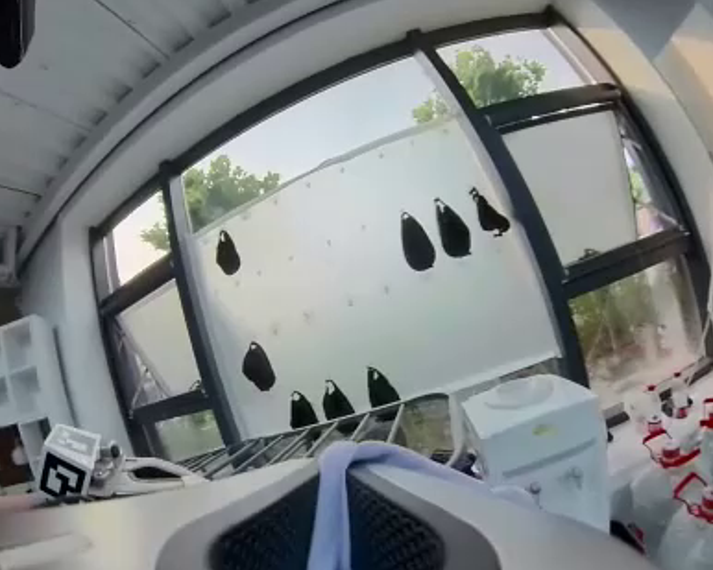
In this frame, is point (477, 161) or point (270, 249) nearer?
point (477, 161)

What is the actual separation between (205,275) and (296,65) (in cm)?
128.3

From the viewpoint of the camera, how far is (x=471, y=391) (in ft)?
3.71

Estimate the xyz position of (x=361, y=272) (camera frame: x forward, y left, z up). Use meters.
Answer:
(1.303, -0.022, 0.061)

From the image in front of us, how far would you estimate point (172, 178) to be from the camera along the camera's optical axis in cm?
156.8

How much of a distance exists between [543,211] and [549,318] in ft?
1.57

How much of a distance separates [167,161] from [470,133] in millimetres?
1793

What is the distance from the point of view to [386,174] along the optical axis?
133.1cm

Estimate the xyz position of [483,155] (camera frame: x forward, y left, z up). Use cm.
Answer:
(119.7, -57.6, 59.9)

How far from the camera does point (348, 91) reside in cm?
144.1

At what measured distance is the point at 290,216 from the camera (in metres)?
1.42

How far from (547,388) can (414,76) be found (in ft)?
5.25

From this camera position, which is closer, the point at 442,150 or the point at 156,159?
the point at 442,150

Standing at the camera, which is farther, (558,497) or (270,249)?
(270,249)

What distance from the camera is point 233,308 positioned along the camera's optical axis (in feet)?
4.70

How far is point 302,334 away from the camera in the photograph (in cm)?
133.2

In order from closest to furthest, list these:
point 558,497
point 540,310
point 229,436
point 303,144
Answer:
point 558,497
point 540,310
point 229,436
point 303,144

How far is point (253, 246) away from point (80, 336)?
56.08 inches

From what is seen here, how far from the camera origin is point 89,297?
1544 millimetres

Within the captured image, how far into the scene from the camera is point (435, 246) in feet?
4.08

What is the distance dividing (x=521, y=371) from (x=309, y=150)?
1.50m

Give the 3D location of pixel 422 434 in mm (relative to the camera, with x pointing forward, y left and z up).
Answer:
(1165, -313, -685)

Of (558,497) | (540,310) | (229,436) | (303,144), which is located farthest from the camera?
(303,144)
